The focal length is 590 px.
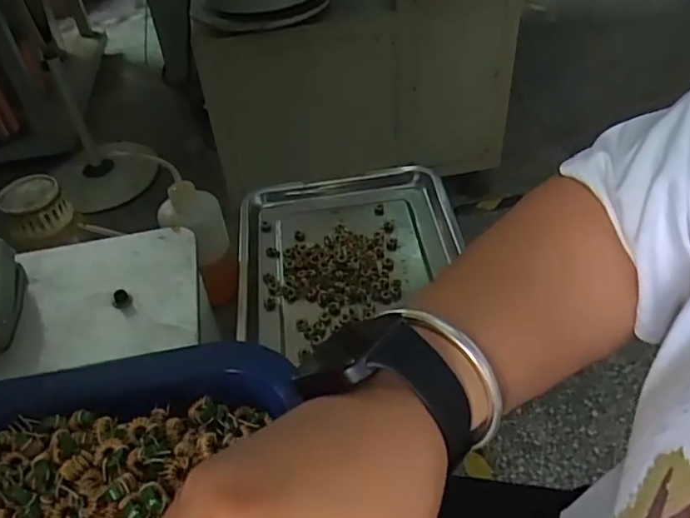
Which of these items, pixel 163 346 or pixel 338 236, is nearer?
pixel 163 346

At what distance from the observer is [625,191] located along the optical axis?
0.28 metres

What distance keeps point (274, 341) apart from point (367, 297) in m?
0.12

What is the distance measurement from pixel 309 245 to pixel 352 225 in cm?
7.3

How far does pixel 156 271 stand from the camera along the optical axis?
15.83 inches

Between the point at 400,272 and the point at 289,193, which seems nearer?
the point at 400,272

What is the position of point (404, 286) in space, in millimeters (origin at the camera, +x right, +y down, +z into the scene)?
(74, 35, 734)

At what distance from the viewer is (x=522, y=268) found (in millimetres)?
284

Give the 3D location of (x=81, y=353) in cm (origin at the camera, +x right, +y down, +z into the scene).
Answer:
(-16.2, 5.8, 35.1)

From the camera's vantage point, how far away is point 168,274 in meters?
0.40

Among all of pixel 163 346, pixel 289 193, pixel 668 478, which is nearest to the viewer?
pixel 668 478

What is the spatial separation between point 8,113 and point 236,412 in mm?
2133

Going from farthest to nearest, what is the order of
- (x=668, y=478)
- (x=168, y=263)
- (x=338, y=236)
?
(x=338, y=236)
(x=168, y=263)
(x=668, y=478)

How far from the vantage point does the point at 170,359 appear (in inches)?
11.83

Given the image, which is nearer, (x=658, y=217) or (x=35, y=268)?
(x=658, y=217)

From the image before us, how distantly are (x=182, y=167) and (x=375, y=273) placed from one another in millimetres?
1764

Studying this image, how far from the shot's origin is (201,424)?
11.23 inches

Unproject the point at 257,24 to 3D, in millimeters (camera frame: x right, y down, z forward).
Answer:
(-194, -518, 1287)

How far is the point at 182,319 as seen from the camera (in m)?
0.37

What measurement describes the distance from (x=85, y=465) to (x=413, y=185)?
67.3 cm

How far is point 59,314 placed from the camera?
1.255ft

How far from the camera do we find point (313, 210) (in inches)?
33.92

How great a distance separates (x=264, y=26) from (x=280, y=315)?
822 mm
